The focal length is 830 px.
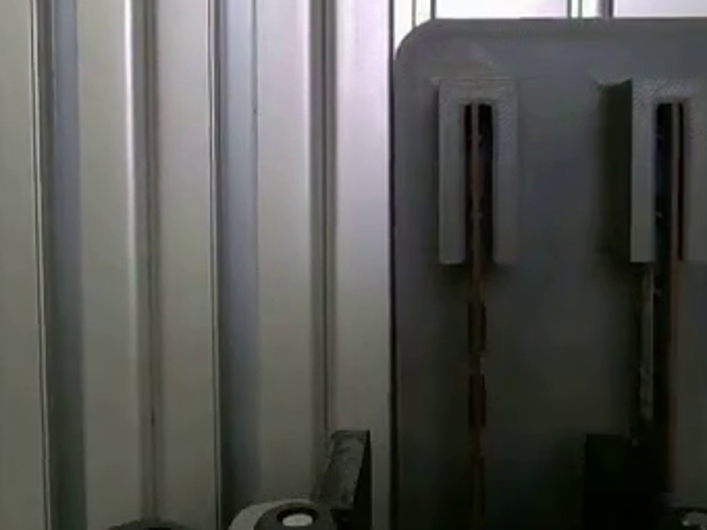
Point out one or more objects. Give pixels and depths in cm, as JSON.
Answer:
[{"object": "grey tray", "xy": [566, 92], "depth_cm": 16.8}, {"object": "ram stick", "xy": [477, 321], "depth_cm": 17.3}]

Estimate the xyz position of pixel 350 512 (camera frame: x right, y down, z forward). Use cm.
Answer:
(0.0, 3.6, 12.5)

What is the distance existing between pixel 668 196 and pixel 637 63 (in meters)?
0.035

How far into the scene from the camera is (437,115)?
17.1cm

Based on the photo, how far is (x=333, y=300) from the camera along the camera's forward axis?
184 millimetres

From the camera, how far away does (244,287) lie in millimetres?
186

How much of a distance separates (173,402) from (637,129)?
11.6 cm

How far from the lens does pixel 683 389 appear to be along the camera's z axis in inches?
6.87

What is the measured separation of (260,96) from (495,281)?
0.065 m

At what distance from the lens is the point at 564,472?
0.179 meters

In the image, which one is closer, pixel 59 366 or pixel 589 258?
pixel 589 258

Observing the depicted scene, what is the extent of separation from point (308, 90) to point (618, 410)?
0.097 meters

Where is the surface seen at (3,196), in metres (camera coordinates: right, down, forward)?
(-0.077, -0.015, 0.188)

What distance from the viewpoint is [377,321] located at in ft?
0.601

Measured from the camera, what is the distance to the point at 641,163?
0.150 metres

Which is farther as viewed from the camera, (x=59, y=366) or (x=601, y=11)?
(x=59, y=366)

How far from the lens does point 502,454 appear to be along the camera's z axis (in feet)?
0.591
